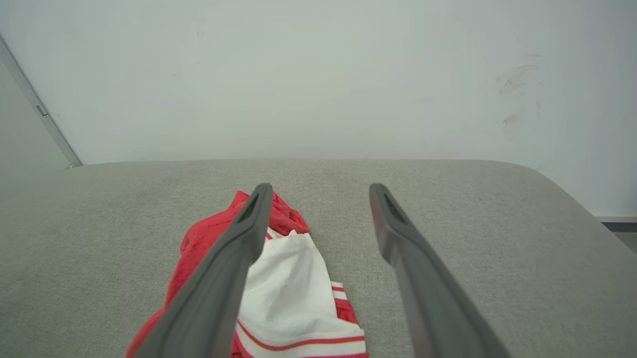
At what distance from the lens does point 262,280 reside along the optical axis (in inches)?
7.66

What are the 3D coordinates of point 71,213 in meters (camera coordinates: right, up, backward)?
(-0.423, -0.064, -0.397)

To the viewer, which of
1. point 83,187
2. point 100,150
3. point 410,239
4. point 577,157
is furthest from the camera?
point 100,150

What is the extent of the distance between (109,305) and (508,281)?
1.417ft

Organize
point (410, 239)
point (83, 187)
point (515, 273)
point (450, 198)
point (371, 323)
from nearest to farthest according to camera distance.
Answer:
point (410, 239) < point (371, 323) < point (515, 273) < point (450, 198) < point (83, 187)

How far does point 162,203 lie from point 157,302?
19.0cm

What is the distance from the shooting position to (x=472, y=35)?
0.51 metres

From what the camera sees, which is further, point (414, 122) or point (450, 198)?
point (414, 122)

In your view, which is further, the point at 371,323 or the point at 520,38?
the point at 520,38

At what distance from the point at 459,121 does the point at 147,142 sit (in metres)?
0.94

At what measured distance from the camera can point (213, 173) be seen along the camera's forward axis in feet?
1.59

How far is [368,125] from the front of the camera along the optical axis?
0.65 m

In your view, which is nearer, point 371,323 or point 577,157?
point 371,323

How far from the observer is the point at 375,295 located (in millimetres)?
243

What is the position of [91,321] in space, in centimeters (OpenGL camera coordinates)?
(-23.8, -15.3, -24.0)

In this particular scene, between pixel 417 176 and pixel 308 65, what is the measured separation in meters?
0.38

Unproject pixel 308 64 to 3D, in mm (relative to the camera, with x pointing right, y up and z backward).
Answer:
(-22, 275, -592)

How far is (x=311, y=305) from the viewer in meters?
0.22

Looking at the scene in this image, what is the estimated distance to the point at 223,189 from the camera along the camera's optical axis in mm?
421

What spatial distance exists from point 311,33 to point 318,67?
7.6 cm

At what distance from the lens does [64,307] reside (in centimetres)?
25.4

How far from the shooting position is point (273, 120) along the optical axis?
2.236ft

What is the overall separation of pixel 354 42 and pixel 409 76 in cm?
15.3
